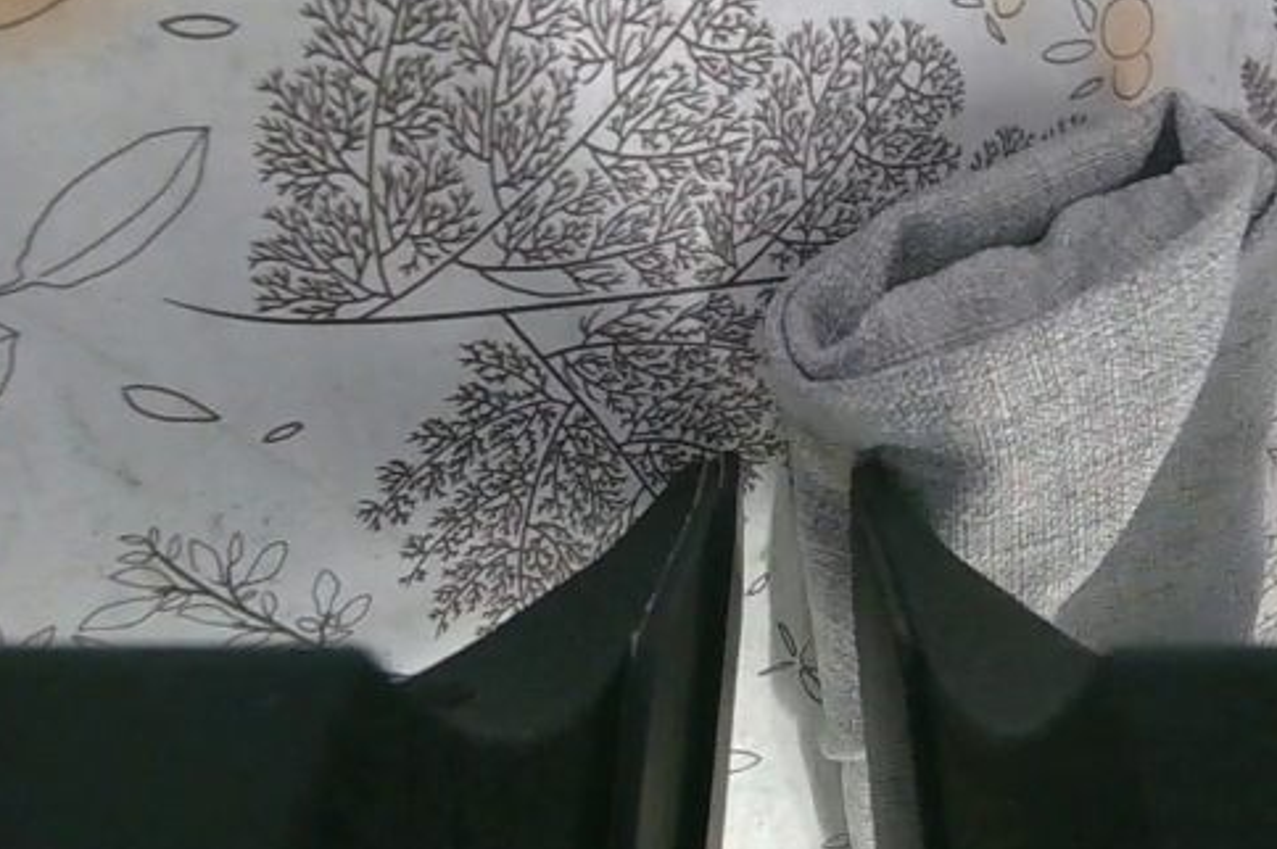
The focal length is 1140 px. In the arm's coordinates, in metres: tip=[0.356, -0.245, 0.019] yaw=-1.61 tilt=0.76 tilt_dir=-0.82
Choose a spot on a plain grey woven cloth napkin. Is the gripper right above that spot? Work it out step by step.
Plain grey woven cloth napkin: pixel (1025, 344)
Spot straight below the gripper: (785, 473)
Offset right in the image ≈ 0.016 m
Offset up in the image ≈ 0.023 m
Image right, in the arm's axes = (cos(yaw), sin(yaw)) = (cos(-1.61), sin(-1.61)) = (-0.039, -0.999)
Image up, in the arm's axes = (-sin(yaw), cos(yaw)) = (0.999, -0.039)
Move = offset right × image right + offset up × image up = 0.016 × (-0.039, -0.999) + 0.023 × (0.999, -0.039) = (0.022, -0.017) m
New position = tip + move = (0.356, -0.245) + (0.022, -0.017) = (0.378, -0.262) m
Length of the move = √(0.022² + (-0.017)²) = 0.028 m
Lined up (within 0.02 m)? 0.028 ≥ 0.02, so no
